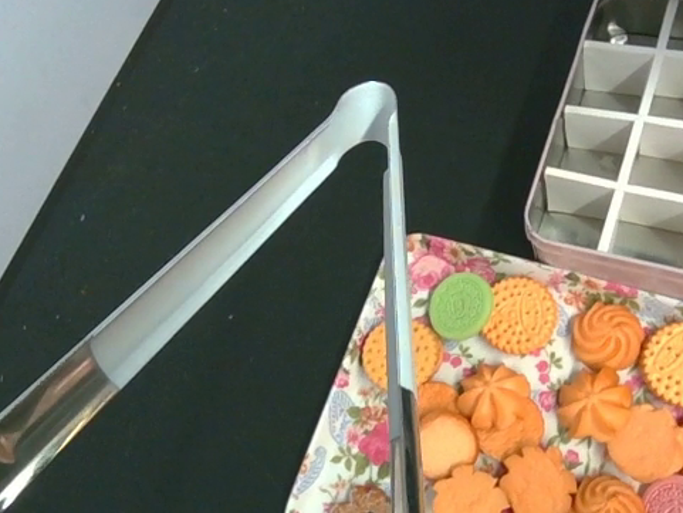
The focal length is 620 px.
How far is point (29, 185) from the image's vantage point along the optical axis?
1.908ft

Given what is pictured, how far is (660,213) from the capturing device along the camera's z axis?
335 millimetres

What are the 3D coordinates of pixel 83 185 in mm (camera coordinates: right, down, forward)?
(-222, -61, 568)

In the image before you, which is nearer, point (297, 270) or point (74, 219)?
point (297, 270)

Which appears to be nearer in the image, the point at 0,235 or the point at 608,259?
the point at 608,259

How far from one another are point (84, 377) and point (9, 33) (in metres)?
0.480

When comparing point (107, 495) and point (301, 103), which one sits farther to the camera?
point (301, 103)

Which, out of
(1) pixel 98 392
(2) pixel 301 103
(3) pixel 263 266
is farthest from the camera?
(2) pixel 301 103

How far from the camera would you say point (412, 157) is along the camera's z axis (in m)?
0.448

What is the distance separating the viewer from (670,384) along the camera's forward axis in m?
0.319

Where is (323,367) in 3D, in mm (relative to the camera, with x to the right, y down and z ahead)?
(-11, 75, 421)

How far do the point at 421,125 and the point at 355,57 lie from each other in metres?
0.090

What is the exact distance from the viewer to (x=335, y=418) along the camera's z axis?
39.9 centimetres

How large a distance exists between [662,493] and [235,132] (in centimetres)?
40.4

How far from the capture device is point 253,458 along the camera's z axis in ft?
1.373

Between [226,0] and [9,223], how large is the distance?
0.275m

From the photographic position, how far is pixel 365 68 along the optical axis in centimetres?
49.2

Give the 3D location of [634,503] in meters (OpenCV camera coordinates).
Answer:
(0.153, 0.130, 0.304)

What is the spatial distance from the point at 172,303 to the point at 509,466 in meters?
0.244

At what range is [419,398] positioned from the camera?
0.375 meters

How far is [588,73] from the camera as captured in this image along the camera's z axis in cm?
38.4

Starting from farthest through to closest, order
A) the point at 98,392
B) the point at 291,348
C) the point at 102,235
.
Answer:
the point at 102,235 > the point at 291,348 > the point at 98,392

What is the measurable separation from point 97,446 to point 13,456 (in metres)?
0.369
